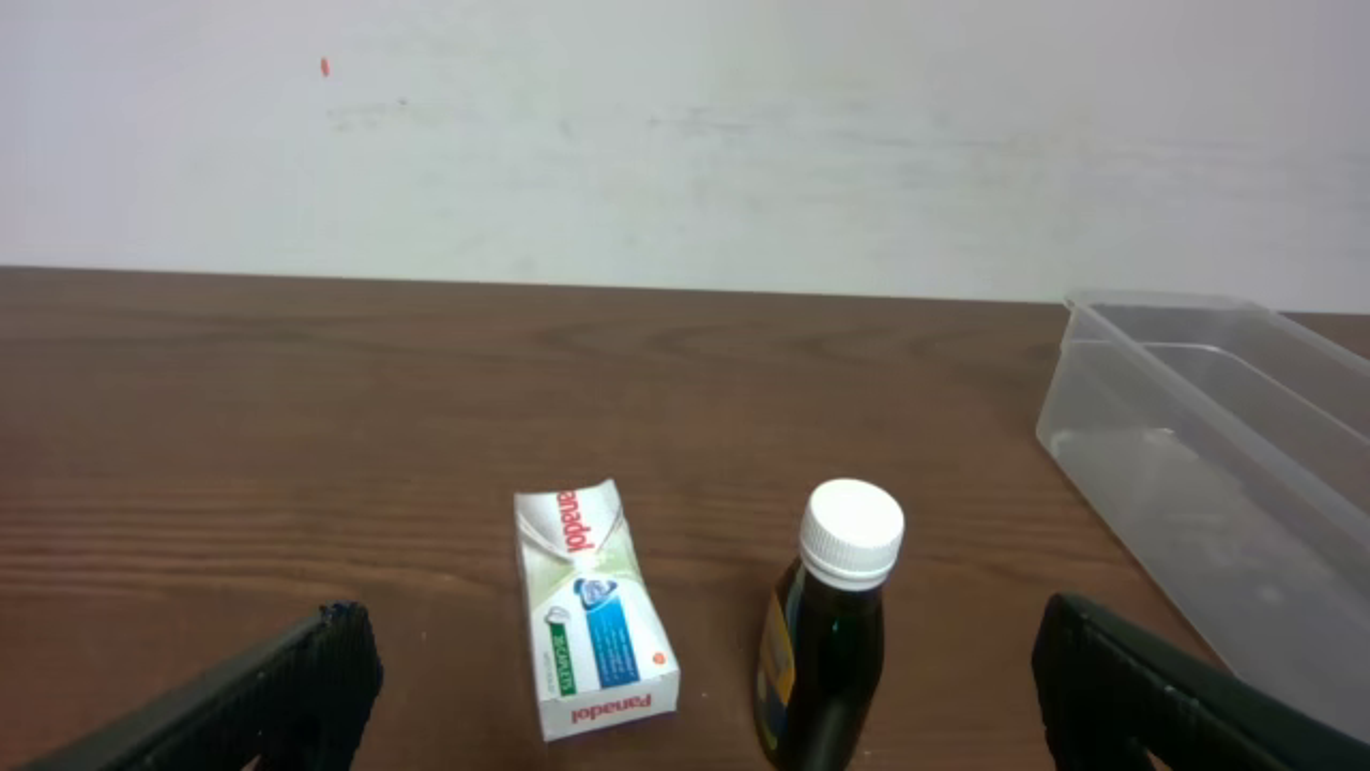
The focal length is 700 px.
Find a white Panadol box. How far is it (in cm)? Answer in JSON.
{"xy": [606, 671], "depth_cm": 24.8}
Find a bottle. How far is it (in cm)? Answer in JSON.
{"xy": [820, 656], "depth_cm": 21.9}
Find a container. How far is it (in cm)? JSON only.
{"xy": [1206, 420], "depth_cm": 30.9}
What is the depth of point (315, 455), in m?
0.391
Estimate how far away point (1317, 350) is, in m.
0.379
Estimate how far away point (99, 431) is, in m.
0.394
